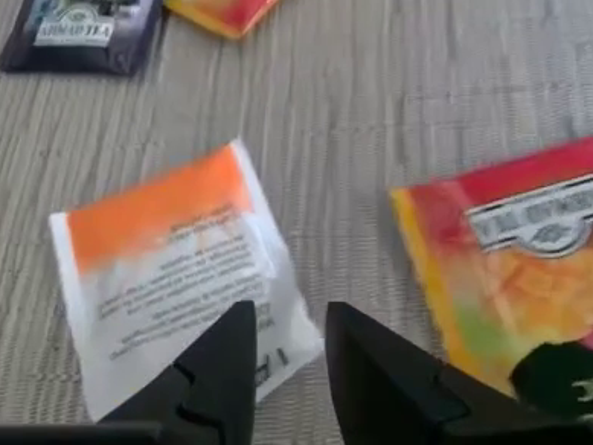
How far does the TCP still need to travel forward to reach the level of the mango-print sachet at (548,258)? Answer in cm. roughly 1.5 cm
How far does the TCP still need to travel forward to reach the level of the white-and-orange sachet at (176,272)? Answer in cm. roughly 3.4 cm
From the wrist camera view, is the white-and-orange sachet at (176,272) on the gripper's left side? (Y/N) Y
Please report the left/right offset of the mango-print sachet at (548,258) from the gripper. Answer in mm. right: 62 mm
